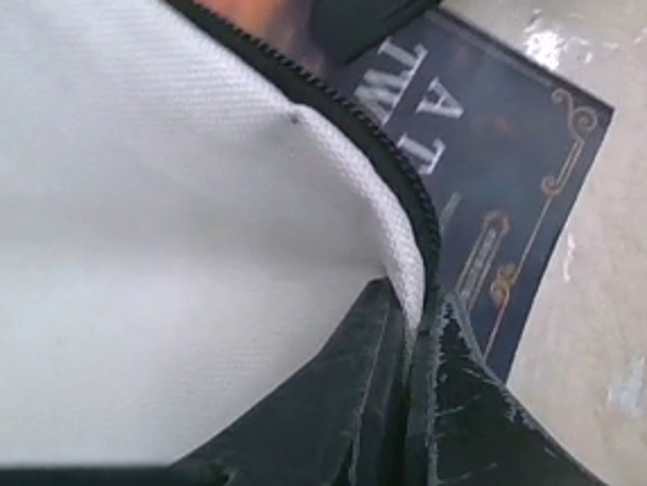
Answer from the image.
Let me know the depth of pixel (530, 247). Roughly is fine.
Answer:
29 cm.
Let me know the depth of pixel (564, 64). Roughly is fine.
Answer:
30 cm.
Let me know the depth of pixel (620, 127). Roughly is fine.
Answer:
30 cm.
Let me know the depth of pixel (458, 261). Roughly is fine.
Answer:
28 cm.
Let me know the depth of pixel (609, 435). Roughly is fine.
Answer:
28 cm.
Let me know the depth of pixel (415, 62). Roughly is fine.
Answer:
29 cm.
